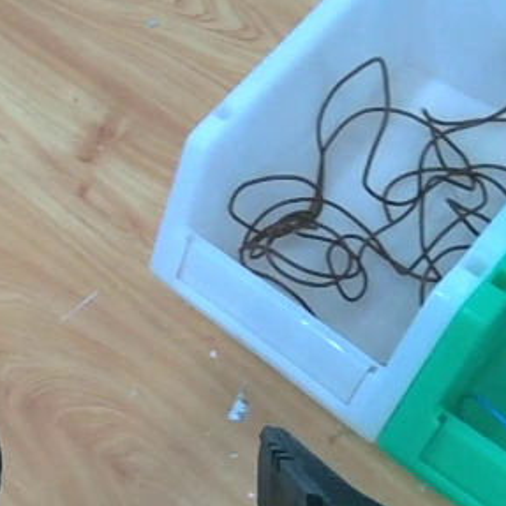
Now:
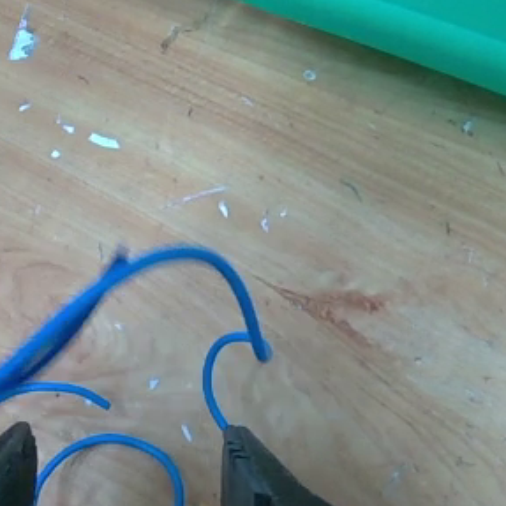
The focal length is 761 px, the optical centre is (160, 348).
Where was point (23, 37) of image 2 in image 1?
[239, 405]
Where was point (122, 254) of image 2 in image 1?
out of view
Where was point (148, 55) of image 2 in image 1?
[320, 444]
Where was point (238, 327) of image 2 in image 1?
out of view
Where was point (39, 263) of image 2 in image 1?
out of view
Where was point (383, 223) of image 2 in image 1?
out of view
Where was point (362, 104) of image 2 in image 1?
out of view
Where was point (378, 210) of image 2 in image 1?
out of view
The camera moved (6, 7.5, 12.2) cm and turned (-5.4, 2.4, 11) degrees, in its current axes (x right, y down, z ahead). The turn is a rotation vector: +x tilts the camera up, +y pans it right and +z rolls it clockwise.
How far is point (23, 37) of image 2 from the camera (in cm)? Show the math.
Same point in image 1: (239, 405)
Lens distortion: small
With the camera's turn undone = (239, 405) rotated by (5.4, -2.4, -11) degrees = (209, 321)
Parallax in y = 321 - 37 = 284 px
Pixels from centre = 321 - 348 = -27 px
Depth = (focal length * move down - pixels from centre * move ahead) / parallax = (761 * 7.5 - (-27) * 12.2) / 284 = (5707.5 - (-329.4)) / 284 = 6036.9 / 284 = 21.3 cm
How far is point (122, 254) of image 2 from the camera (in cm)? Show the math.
Same point in image 1: out of view, so can't triangulate
Estimated depth ≈ 18.8 cm
